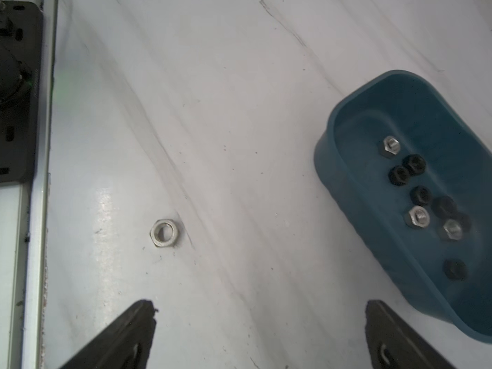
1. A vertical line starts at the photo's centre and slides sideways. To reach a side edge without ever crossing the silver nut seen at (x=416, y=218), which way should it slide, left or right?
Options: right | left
left
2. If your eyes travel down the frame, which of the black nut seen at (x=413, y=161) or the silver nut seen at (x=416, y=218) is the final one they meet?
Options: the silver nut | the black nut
the silver nut
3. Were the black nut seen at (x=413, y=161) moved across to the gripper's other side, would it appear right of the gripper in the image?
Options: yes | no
no
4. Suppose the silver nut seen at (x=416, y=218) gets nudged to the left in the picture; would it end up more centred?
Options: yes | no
yes
